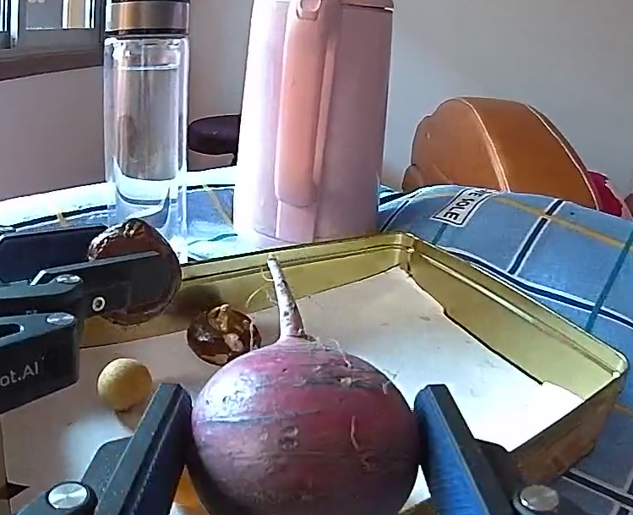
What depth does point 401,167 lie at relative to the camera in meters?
2.532

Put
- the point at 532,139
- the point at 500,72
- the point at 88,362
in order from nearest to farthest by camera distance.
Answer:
the point at 88,362, the point at 532,139, the point at 500,72

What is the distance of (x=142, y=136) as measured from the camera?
0.354 metres

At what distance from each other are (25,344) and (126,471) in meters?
0.050

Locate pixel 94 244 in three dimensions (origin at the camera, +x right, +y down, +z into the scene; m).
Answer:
(-0.087, -0.005, 0.190)

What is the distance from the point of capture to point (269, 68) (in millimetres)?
406

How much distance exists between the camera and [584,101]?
226.6 cm

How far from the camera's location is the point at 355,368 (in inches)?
4.26

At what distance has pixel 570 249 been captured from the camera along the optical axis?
0.393 metres

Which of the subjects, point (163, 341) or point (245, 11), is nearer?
point (163, 341)

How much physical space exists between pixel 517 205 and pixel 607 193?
1.671 m

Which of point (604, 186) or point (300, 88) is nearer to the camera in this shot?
point (300, 88)

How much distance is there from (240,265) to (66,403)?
132mm

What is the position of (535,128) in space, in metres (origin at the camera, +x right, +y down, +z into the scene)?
(0.605, -0.356, 1.314)

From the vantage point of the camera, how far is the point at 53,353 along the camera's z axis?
11.6cm

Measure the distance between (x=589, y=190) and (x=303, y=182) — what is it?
3.483 ft

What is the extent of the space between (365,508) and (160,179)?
1.063 feet

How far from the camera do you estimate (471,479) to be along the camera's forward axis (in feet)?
0.261

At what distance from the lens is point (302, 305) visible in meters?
0.340

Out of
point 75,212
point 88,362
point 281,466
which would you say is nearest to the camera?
point 281,466

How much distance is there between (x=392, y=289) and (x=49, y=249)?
24.1cm

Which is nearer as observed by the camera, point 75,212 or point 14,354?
point 14,354

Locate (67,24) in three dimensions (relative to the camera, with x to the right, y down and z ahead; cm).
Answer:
(-105.5, -100.0, 187.0)
